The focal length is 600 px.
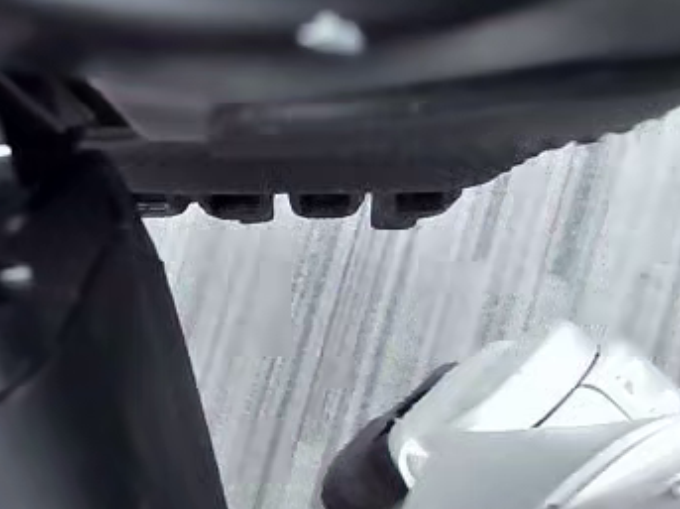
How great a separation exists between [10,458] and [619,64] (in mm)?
58

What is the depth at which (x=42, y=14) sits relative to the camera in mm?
42

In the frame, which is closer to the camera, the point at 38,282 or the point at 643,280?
the point at 38,282

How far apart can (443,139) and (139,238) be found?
0.034m

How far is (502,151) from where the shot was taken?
2.94 inches

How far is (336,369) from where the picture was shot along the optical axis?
26.97 inches

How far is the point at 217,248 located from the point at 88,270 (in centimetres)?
70.9

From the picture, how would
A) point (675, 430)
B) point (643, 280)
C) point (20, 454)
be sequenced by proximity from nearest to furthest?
1. point (20, 454)
2. point (675, 430)
3. point (643, 280)

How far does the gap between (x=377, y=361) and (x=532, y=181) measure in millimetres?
256

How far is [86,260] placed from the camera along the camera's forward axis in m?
0.048

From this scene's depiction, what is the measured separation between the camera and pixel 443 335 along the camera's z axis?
67.7 centimetres

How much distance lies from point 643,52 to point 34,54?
1.93 inches

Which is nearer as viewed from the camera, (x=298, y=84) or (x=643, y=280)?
(x=298, y=84)

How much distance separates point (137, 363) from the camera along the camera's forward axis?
0.052 meters

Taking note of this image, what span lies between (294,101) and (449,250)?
65.5 centimetres

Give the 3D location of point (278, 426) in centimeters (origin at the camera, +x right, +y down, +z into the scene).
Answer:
(-7.0, 20.2, 68.0)

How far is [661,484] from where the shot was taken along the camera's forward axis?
0.155 meters

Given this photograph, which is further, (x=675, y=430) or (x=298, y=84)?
(x=675, y=430)

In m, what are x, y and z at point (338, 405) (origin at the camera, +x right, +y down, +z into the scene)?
(-0.002, 0.172, 0.674)

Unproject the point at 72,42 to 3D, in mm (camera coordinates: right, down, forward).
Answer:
(-20, -16, 45)

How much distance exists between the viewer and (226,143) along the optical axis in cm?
6.5

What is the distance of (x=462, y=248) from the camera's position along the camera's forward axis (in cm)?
69.8

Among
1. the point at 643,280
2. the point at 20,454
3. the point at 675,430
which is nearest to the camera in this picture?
the point at 20,454
